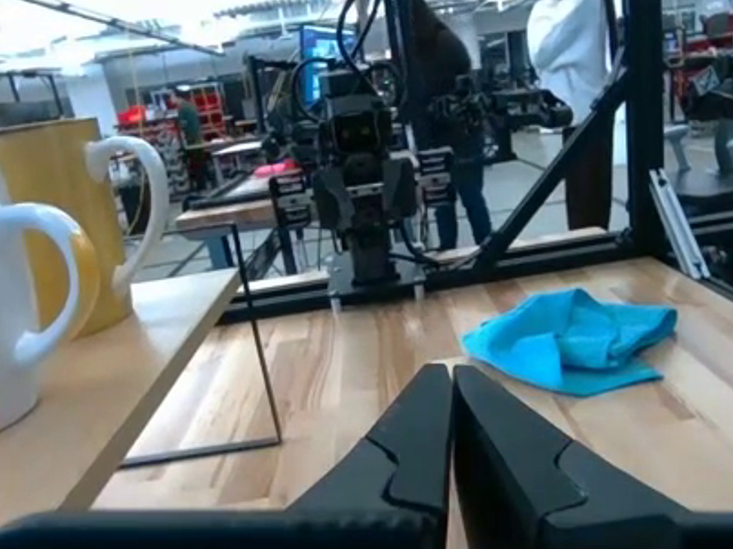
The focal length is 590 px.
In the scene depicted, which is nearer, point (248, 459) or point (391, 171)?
point (248, 459)

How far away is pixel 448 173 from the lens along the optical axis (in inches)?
23.52

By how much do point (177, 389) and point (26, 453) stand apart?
39.5 centimetres

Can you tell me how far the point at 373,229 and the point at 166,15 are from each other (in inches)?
165.85

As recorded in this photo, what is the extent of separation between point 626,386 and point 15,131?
0.46 m

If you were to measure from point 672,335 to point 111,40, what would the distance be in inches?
185.78

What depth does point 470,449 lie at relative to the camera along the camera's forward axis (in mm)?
84

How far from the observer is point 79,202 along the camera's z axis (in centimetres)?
33.6

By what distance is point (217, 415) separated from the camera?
1.834 ft

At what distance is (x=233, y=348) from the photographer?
719 mm

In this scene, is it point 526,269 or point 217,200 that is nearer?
point 526,269

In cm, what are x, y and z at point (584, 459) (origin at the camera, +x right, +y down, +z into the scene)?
(2.6, 2.2, 6.7)

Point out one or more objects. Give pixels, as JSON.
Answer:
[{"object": "person", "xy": [562, 51]}]

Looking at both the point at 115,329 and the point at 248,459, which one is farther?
the point at 248,459

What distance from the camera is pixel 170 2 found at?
431.7 cm

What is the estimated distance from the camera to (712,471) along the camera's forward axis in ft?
1.21

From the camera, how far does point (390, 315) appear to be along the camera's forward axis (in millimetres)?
736

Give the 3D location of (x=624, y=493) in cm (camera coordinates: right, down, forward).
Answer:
(2.7, 2.3, 5.9)
